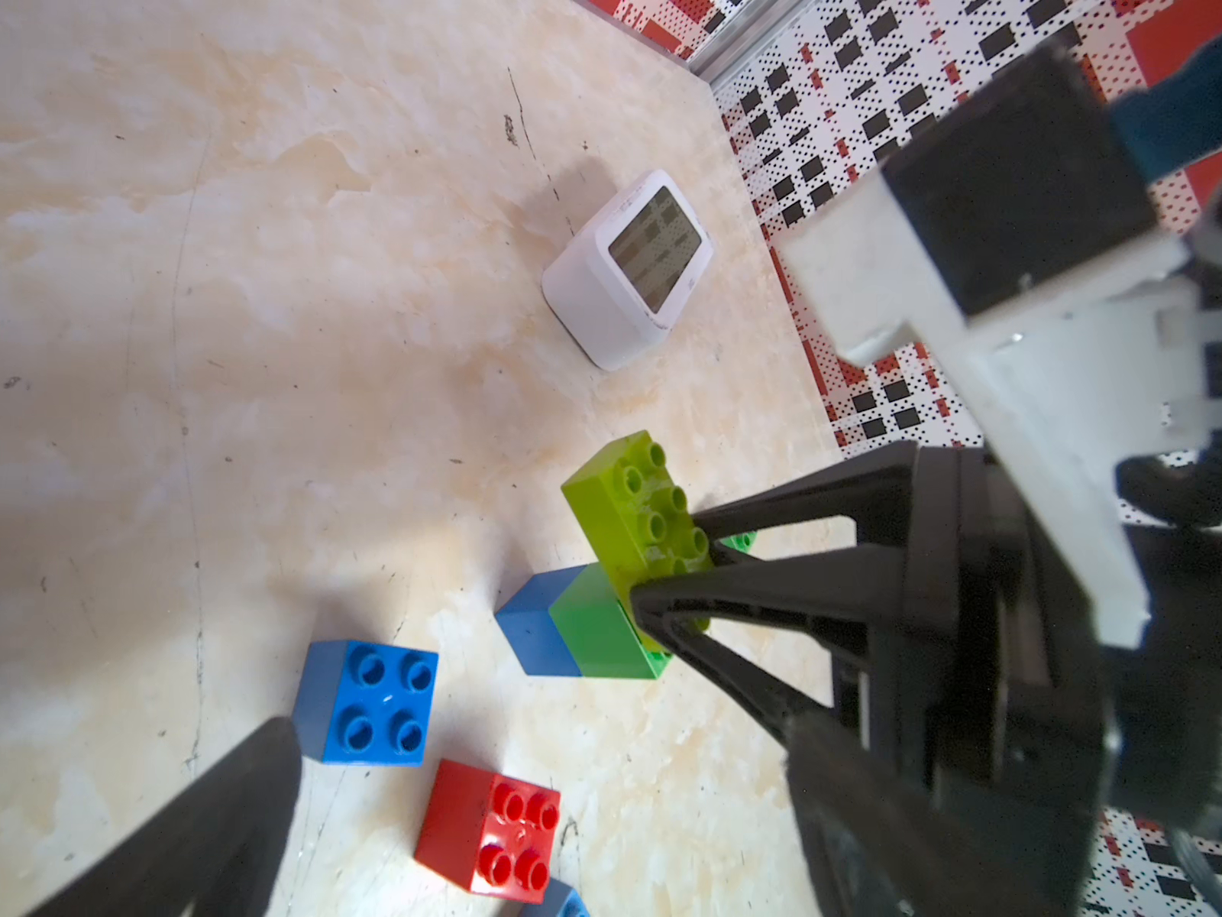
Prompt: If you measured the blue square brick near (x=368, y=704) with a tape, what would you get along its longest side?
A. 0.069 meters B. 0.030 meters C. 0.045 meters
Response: C

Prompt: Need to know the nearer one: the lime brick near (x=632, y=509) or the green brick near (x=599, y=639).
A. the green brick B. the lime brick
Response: B

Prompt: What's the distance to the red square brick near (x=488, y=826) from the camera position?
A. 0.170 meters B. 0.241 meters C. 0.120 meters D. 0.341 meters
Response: A

